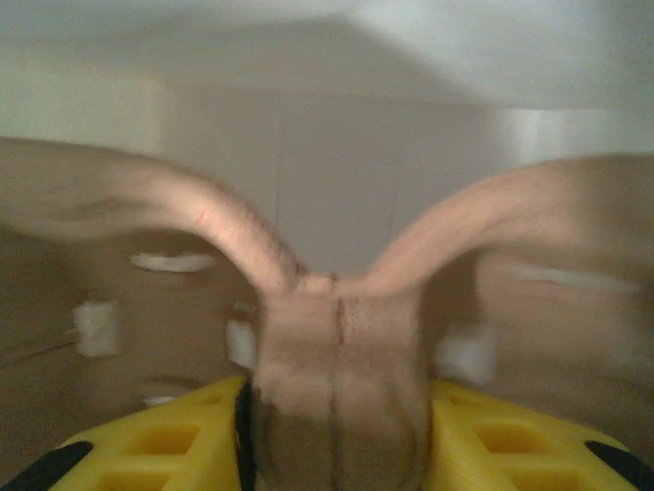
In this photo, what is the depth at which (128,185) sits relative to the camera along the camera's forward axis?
82mm

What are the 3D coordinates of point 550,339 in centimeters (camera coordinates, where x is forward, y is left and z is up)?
(9.6, -5.4, -2.2)

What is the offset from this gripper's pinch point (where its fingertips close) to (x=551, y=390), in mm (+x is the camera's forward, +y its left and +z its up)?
(3, -52, 1)

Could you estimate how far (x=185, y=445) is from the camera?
71mm

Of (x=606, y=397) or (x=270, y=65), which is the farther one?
(x=270, y=65)

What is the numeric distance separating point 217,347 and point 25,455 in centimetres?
5.1

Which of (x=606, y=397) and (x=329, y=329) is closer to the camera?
(x=329, y=329)

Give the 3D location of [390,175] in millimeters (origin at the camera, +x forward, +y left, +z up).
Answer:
(226, -35, 42)

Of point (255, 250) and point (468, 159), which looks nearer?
point (255, 250)

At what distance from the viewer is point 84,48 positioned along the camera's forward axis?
21.6 cm

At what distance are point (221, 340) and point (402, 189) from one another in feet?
0.49

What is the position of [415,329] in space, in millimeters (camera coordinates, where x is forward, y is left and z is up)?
(73, -16, -15)

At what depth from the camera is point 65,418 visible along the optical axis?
4.08 inches

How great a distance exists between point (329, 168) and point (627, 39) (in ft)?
0.56

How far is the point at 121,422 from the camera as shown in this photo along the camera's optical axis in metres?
0.07

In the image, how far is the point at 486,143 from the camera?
0.722 feet

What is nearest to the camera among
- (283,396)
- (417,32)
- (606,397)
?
(283,396)

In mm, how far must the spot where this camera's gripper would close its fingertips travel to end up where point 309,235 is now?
148

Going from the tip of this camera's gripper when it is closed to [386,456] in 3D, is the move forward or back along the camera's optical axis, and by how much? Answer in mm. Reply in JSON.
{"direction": "back", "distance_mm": 24}

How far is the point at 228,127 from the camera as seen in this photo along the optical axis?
22.7 centimetres

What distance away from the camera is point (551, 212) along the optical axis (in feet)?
0.24

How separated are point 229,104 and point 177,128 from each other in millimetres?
33

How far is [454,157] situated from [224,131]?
13.0 centimetres

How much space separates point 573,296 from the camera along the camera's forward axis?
3.76 inches

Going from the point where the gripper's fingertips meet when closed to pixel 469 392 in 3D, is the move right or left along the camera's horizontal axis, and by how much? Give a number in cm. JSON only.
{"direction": "right", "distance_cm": 2.7}

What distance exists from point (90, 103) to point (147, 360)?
0.592ft

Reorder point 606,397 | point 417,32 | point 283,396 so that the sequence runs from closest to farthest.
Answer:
point 283,396 → point 606,397 → point 417,32
